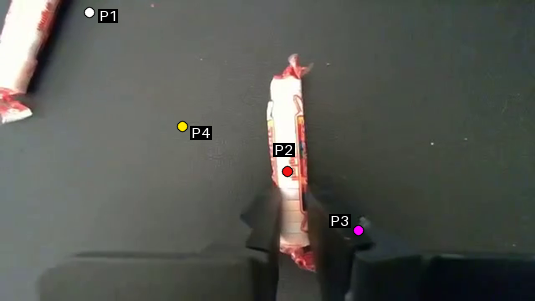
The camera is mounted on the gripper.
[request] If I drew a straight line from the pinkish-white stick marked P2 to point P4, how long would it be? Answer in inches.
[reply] 1.8 inches
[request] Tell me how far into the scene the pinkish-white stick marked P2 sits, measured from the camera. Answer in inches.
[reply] 3.8 inches
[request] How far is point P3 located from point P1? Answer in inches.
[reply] 5.0 inches
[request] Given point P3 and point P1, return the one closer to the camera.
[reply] point P3
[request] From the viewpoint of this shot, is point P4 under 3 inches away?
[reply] no
